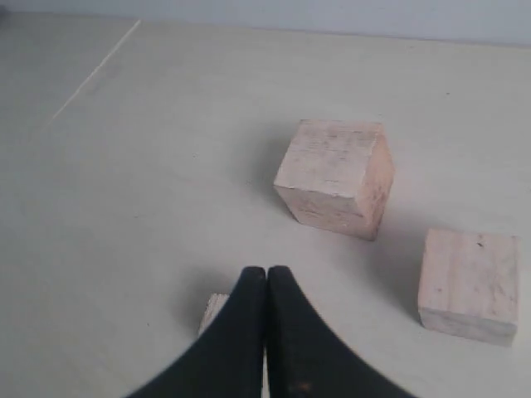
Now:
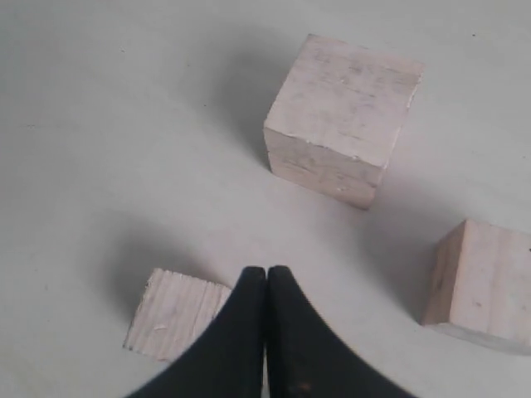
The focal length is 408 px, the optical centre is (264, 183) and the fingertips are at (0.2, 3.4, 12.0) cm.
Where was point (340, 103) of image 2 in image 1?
[323, 160]
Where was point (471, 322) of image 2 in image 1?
[434, 304]
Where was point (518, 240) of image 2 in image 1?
[469, 238]
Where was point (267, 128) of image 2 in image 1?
[276, 186]
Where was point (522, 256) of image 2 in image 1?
[473, 250]
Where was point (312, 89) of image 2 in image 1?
[304, 154]
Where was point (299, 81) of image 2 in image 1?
[295, 151]
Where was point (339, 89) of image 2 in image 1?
[322, 151]
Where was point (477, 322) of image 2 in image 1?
[439, 303]
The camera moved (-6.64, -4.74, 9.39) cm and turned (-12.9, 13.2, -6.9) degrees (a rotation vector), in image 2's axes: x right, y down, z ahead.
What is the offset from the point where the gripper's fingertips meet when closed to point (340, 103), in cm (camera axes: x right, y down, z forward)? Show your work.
In image 1: (323, 160)
Lens distortion: small
With the camera's turn undone = (323, 160) rotated by (12.9, -13.2, 6.9) degrees = (237, 67)
Disparity in x = 237 - 340 = -103 px
Pixels from centre = 237 - 264 = -27 px
Depth = (focal length × move right - pixels from centre × move ahead) / disparity = (408 × (-6.64) - (-27) × 9.39) / (-103) = (-2709.12 - (-253.53)) / (-103) = -2455.59 / (-103) = 23.8 cm
Right of the camera = (x - centre x) × depth / focal length = (340 - 264) × 23.8 / 408 = 4.4 cm
Down from the camera = (y - centre y) × depth / focal length = (103 - 183) × 23.8 / 408 = -4.7 cm
Offset = (right, down, depth) - fingertips = (4.4, -4.7, 23.8) - (0.2, 3.4, 12.0) = (4.2, -8.1, 11.8) cm
Between the fingers? no
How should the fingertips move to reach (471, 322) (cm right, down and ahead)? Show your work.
In image 1: (434, 304)
Lens distortion: small
With the camera's turn undone = (434, 304) rotated by (12.9, -13.2, 6.9) degrees = (318, 216)
Disparity in x = 318 - 471 = -153 px
Pixels from centre = 318 - 264 = 54 px
Depth = (focal length × move right - pixels from centre × move ahead) / disparity = (408 × (-6.64) - 54 × 9.39) / (-153) = (-2709.12 - 507.06) / (-153) = -3216.18 / (-153) = 21.0 cm
Right of the camera ≈ 10.5 cm
Down from the camera ≈ 7.1 cm
Offset = (right, down, depth) - fingertips = (10.5, 7.1, 21.0) - (0.2, 3.4, 12.0) = (10.3, 3.7, 9.0) cm
Between the fingers? no
